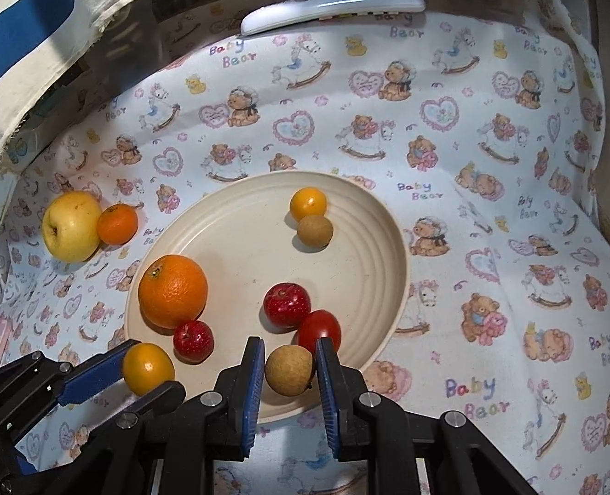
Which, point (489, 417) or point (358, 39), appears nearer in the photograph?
point (489, 417)

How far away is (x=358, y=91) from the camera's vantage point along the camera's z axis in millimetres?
206

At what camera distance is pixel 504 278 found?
0.537 ft

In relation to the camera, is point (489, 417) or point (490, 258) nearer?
point (489, 417)

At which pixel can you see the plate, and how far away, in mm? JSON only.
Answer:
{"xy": [387, 257], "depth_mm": 173}

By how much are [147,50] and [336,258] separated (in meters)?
0.263

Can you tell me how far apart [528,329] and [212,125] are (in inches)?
11.60

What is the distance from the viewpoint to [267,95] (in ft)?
0.687

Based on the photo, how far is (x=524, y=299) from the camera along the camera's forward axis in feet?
0.490

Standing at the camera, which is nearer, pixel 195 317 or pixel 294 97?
pixel 195 317

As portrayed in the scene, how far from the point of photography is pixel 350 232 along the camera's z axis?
0.654 feet

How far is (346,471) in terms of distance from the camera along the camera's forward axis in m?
0.105

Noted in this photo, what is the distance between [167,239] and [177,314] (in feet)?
0.278

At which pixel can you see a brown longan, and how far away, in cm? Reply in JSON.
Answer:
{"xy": [289, 370], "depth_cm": 11.0}

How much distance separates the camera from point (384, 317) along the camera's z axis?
14.4cm

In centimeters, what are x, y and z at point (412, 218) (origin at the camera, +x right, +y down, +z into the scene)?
(8.3, -2.4, 20.7)

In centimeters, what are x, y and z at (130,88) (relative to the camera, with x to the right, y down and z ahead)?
(-15.8, -15.4, 19.6)

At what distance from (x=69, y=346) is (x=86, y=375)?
0.160m

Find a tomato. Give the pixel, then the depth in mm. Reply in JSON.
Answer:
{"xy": [320, 329], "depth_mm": 138}

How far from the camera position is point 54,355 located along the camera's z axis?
0.190m
